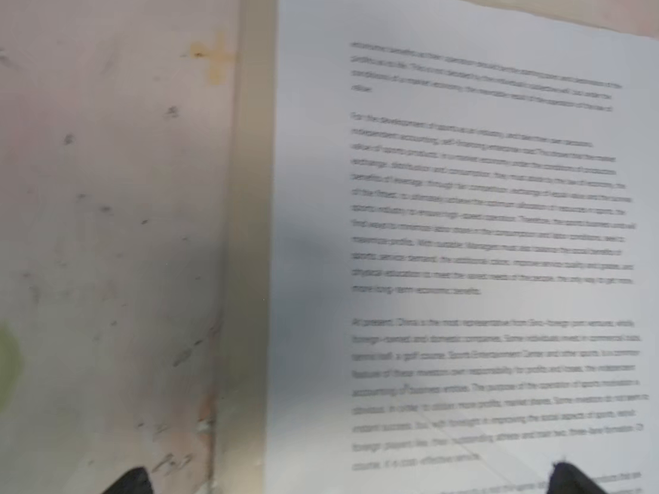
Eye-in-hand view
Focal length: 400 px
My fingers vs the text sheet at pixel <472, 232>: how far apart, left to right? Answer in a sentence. For the fingers to line up with the text sheet at pixel <472, 232>, the hand should shift 5.8 cm to the right.
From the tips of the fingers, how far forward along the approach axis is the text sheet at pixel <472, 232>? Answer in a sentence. For the fingertips to be even with the text sheet at pixel <472, 232>, the arm must advance 10.3 cm.
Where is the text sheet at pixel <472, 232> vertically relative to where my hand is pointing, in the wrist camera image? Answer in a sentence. The vertical component of the text sheet at pixel <472, 232>'s offset from the gripper axis, in the wrist image, is 1.2 cm up.
